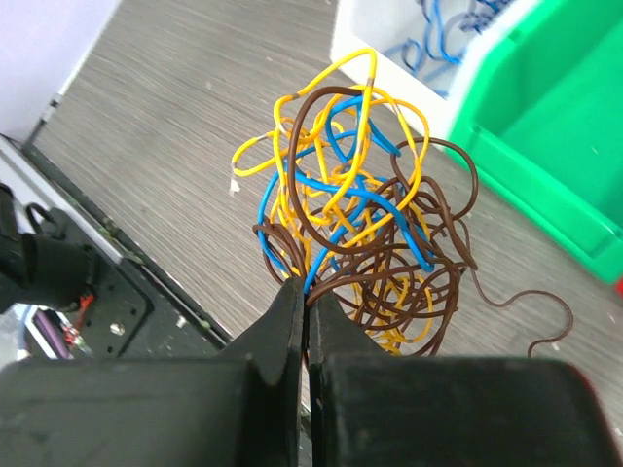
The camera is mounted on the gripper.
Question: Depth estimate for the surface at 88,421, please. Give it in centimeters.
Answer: I'd estimate 3.1 cm.

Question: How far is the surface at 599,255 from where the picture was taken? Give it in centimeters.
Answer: Roughly 21.0 cm from the viewpoint.

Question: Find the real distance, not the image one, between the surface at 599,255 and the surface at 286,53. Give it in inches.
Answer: 11.9 in

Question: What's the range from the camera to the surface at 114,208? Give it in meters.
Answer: Maybe 0.434 m.

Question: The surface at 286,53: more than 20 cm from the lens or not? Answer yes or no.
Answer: yes

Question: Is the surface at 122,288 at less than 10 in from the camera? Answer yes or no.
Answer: no

